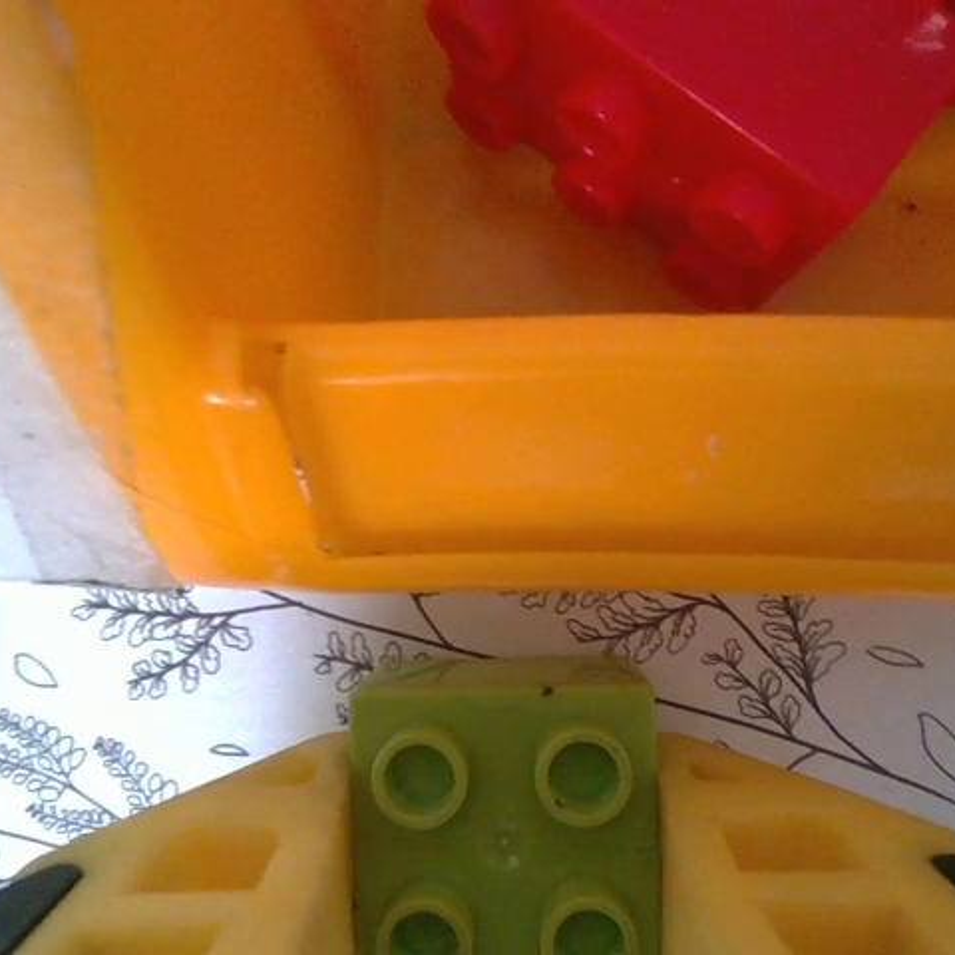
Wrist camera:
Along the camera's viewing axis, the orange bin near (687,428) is 0.057m out.
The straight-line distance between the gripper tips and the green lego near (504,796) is 0.014m.
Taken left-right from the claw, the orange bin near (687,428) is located 0.013m right.
